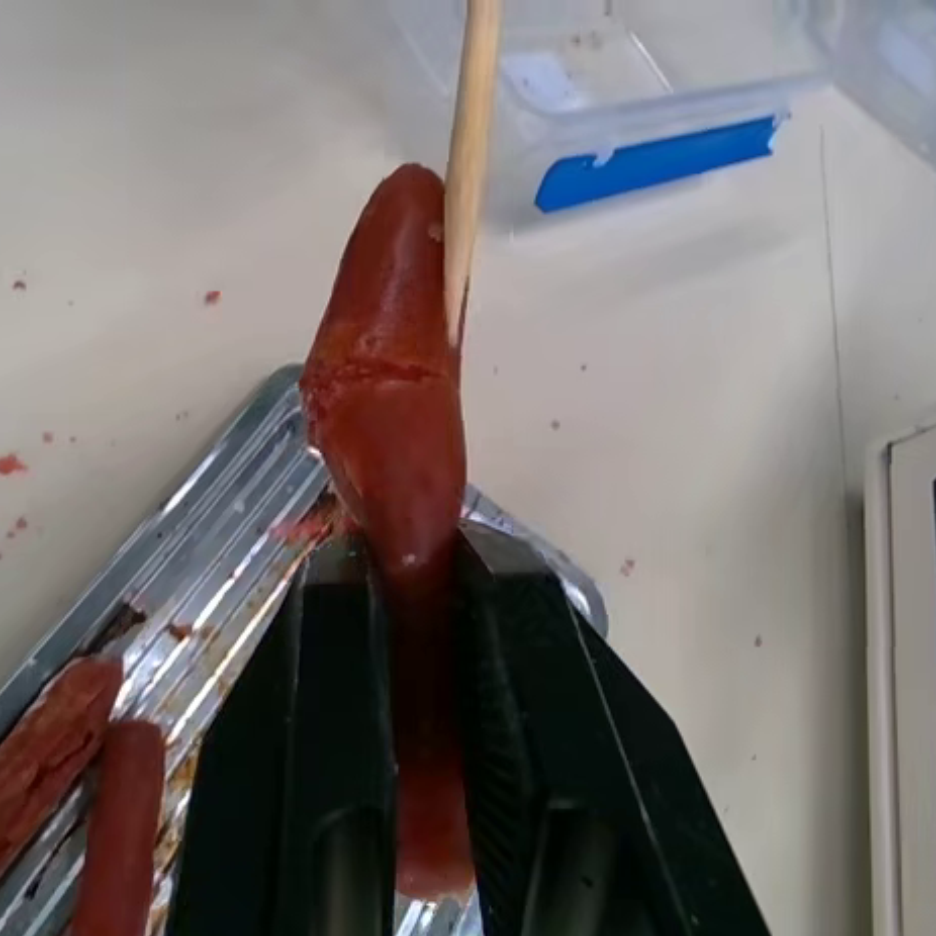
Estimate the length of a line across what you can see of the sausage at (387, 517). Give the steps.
Actual size: about 7.9 cm
Endpoints: (369, 201), (410, 895)
Size in the image = sqrt((410 - 369)^2 + (895 - 201)^2) = 695 px
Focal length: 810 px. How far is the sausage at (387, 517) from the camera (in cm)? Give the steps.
Depth = focal length * actual size / size in the image = 810 * 7.9 / 695 = 9.2 cm
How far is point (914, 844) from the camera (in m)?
0.25
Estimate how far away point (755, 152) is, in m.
0.36
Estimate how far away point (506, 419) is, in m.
0.29
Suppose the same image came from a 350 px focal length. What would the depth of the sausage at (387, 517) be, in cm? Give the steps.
Depth = focal length * actual size / size in the image = 350 * 7.9 / 695 = 4.0 cm
